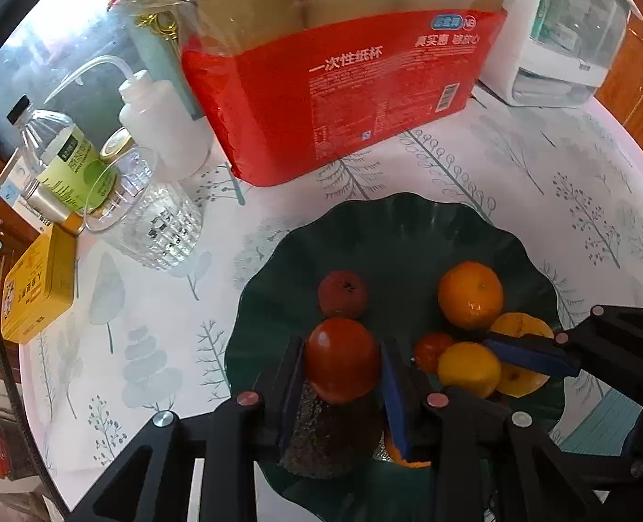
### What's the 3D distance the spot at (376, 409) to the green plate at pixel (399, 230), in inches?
~5.0 inches

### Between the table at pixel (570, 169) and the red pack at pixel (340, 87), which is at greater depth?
the table

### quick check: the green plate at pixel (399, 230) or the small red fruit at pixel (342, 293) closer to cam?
the small red fruit

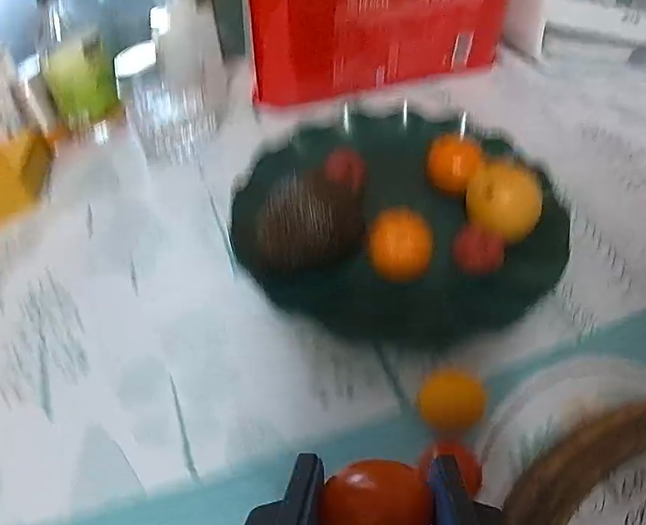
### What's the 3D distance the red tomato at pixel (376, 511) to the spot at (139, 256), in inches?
~11.8 inches

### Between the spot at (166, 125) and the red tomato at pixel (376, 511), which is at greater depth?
the spot at (166, 125)

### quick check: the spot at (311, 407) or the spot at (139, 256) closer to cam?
the spot at (311, 407)

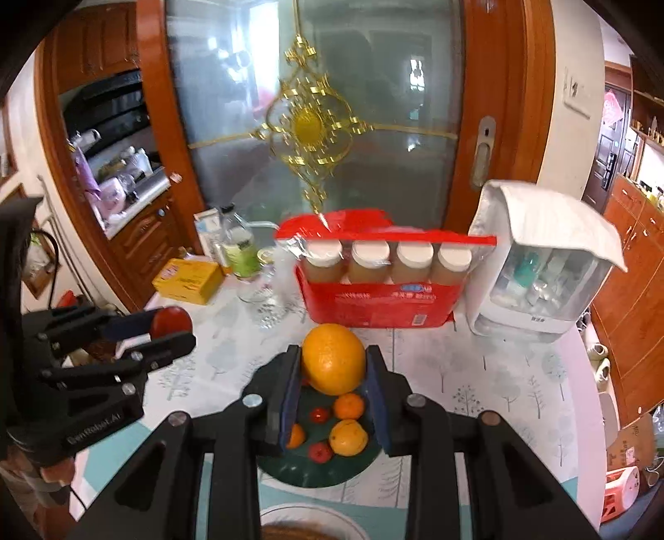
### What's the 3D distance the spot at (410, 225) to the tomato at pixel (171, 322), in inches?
~20.8 inches

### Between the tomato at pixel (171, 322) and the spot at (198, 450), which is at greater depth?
the tomato at pixel (171, 322)

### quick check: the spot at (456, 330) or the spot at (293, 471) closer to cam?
the spot at (293, 471)

